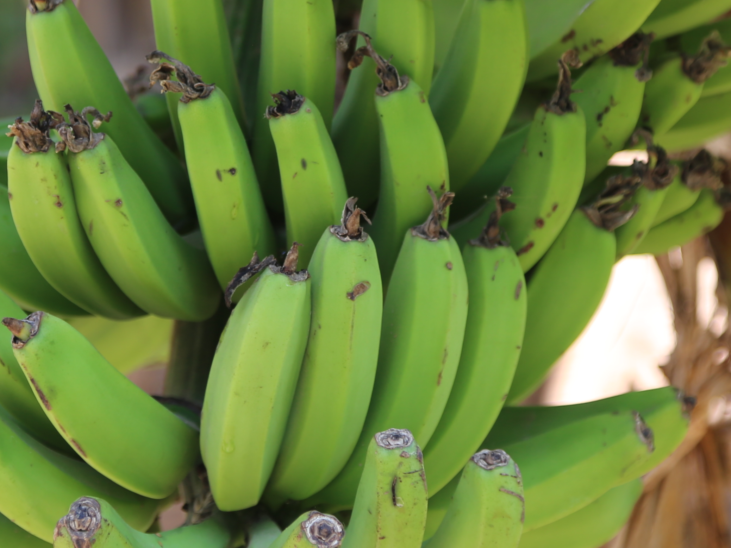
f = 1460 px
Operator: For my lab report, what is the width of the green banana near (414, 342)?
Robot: ~3.1 centimeters
